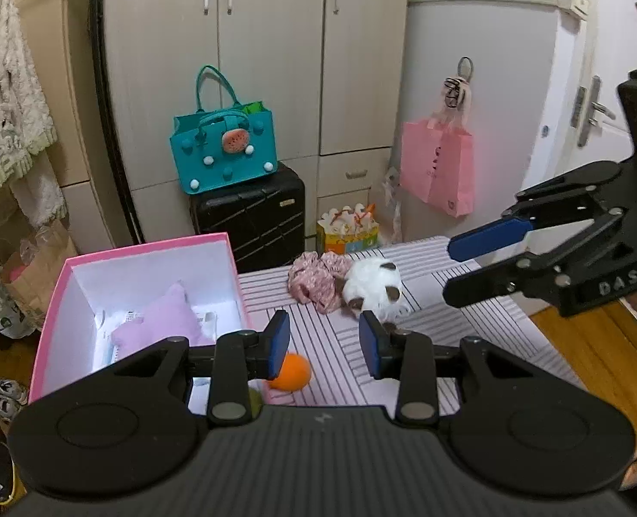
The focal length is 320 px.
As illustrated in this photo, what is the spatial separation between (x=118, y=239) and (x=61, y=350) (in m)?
1.109

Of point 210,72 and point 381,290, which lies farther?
point 210,72

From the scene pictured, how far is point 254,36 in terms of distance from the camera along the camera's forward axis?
81.5 cm

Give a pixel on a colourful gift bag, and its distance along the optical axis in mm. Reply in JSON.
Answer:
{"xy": [347, 233], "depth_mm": 1315}

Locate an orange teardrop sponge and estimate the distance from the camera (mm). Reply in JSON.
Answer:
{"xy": [293, 371], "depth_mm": 309}

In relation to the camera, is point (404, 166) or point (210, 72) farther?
point (404, 166)

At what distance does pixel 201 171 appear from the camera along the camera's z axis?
2.793 feet

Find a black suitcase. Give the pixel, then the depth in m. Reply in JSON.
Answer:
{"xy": [252, 223], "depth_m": 0.968}

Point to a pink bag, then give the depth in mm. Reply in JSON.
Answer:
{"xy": [440, 167], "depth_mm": 964}

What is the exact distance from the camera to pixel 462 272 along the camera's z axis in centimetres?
48.7

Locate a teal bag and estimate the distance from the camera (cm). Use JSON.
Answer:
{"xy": [224, 154], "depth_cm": 85.1}

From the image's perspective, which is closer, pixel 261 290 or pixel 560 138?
pixel 261 290

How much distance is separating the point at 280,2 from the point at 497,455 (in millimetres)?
1116

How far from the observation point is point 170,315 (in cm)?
31.6

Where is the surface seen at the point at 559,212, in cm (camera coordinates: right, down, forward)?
(15.3, -2.7, 16.1)

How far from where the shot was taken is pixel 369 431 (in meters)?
0.054

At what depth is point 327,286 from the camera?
0.407 metres

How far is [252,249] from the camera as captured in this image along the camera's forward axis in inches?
40.14

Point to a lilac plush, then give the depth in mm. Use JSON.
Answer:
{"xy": [162, 322], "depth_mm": 309}

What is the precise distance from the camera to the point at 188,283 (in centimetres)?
37.1

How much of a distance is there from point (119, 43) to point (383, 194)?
1.157m

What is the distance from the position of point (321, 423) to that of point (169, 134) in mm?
1056

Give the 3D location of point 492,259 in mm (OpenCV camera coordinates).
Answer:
(555, 7, 925)
